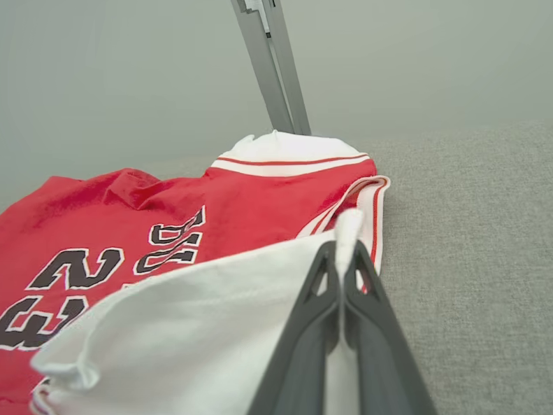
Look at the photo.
Report the depth value at the spot at (319,98). A rough figure will do. Write numbers in words.
=> Sixty-four centimetres.
Find the distance between the spot at (395,176) and the spot at (398,147). A rough figure will do. Write numbers in words.
=> Five centimetres.
Need depth of the spot at (513,259) from the camera. A rough figure will do. Write numbers in words.
=> Nineteen centimetres.
For this photo, is the spot at (451,381) or the spot at (424,307) closer to the camera?
=> The spot at (451,381).
